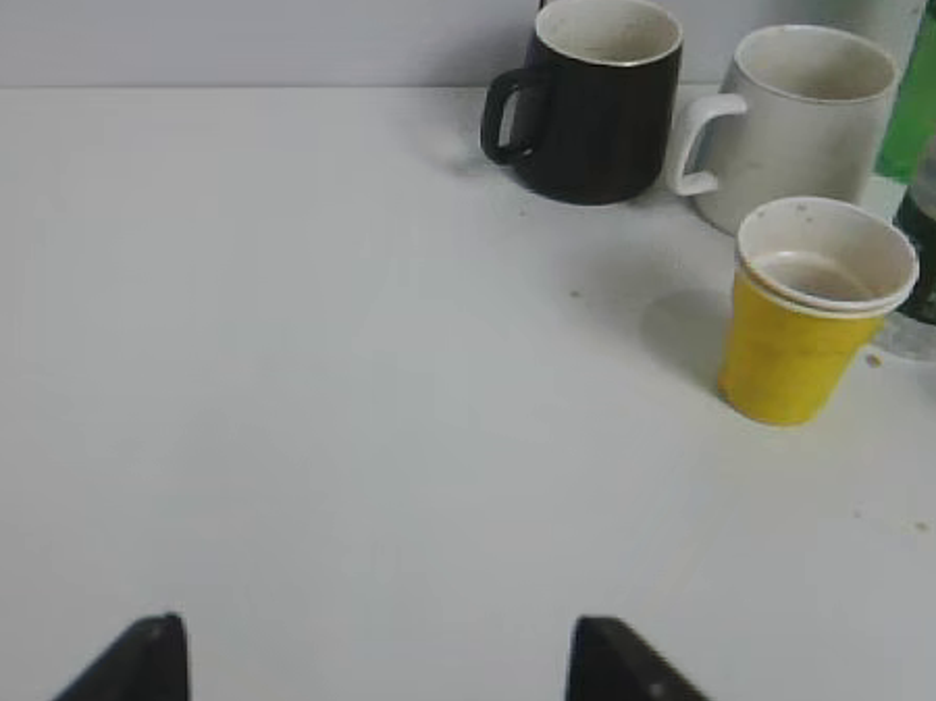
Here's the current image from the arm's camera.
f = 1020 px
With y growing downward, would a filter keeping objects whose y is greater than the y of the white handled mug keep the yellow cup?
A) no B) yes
B)
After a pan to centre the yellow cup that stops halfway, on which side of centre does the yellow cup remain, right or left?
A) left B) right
B)
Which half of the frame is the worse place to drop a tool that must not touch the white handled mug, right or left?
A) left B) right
B)
